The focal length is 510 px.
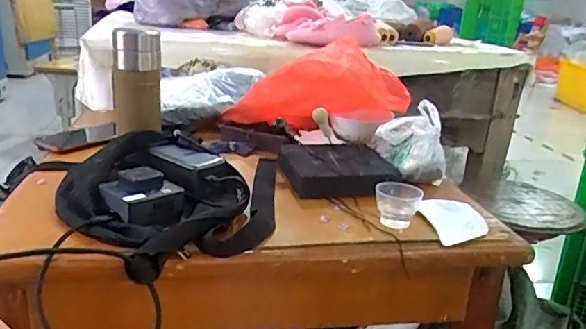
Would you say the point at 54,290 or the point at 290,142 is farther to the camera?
the point at 290,142

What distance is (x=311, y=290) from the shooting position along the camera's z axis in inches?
21.55

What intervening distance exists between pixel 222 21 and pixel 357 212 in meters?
0.96

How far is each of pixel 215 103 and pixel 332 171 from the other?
1.181 ft

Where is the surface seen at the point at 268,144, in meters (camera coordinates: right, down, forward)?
(-0.040, -0.034, 0.830)

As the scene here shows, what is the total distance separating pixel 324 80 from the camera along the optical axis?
84.6cm

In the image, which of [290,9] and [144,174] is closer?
[144,174]

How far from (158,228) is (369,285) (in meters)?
0.23

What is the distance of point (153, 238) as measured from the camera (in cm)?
52.0

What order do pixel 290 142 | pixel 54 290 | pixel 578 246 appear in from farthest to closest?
pixel 578 246, pixel 290 142, pixel 54 290

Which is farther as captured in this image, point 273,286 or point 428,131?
point 428,131

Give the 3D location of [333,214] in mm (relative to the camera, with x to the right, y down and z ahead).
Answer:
(50, 61, 624)

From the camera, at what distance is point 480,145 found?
1.32 meters

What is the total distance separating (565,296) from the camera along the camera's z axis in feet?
4.43

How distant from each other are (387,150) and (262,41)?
569 millimetres

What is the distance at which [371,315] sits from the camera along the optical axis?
1.909 feet

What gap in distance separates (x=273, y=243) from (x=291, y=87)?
0.42 meters

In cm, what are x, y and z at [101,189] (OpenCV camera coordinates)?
(-21.9, 2.9, 57.9)

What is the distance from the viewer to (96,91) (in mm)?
1061

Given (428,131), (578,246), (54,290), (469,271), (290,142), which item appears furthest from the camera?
(578,246)

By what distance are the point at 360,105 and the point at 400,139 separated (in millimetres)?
158

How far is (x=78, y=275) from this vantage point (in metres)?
0.52

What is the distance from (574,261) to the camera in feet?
4.28
